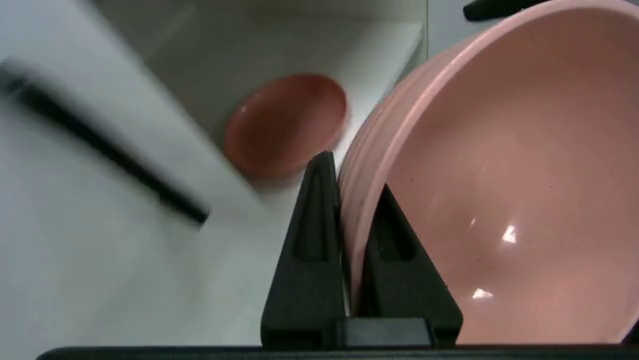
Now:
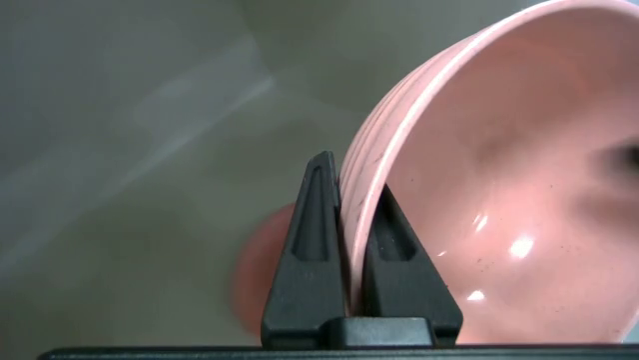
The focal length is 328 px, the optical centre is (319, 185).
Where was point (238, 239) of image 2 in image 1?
[222, 129]
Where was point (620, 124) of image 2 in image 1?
out of view
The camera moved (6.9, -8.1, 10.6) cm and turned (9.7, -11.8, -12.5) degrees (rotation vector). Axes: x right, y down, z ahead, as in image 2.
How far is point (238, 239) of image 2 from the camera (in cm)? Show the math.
Match in image 1: (222, 129)
Lens distortion: small
Without the rotation = (222, 129) rotated by (-9.7, 11.8, 12.5) degrees = (300, 174)
Disparity in y = 174 - 239 = -65 px
Pixels from centre = 174 - 185 = -11 px
Depth = (focal length * move down - pixels from centre * move ahead) / disparity = (328 * (-8.1) - (-11) * 10.6) / (-65) = (-2656.8 - (-116.6)) / (-65) = -2540.2 / (-65) = 39.1 cm
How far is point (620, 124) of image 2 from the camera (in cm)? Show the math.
Match in image 1: out of view, so can't triangulate
Depth by eye ~ 13.9 cm
